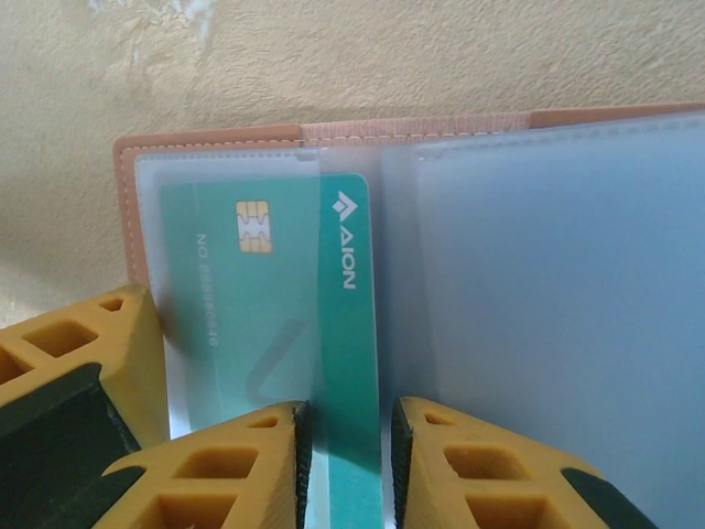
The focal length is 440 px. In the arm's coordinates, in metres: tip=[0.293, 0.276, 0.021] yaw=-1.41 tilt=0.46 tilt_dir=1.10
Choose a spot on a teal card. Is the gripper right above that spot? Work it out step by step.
Teal card: at (264, 320)
Going straight down, the gripper lands at: (353, 418)
Error right in the picture ≈ -0.021 m
Error up in the picture ≈ 0.021 m
Picture right, in the arm's axes = (cos(yaw), sin(yaw)) = (cos(-1.41), sin(-1.41)) = (0.160, -0.987)
Picture up, in the arm's axes = (-sin(yaw), cos(yaw)) = (0.987, 0.160)
Move = error right × picture right + error up × picture up = -0.021 × (0.160, -0.987) + 0.021 × (0.987, 0.160) = (0.017, 0.024) m
Target = tip + move = (0.293, 0.276) + (0.017, 0.024) = (0.310, 0.300) m
Length of the move = √(0.017² + 0.024²) = 0.029 m
Lined up (within 0.02 m)? 0.029 ≥ 0.02, so no
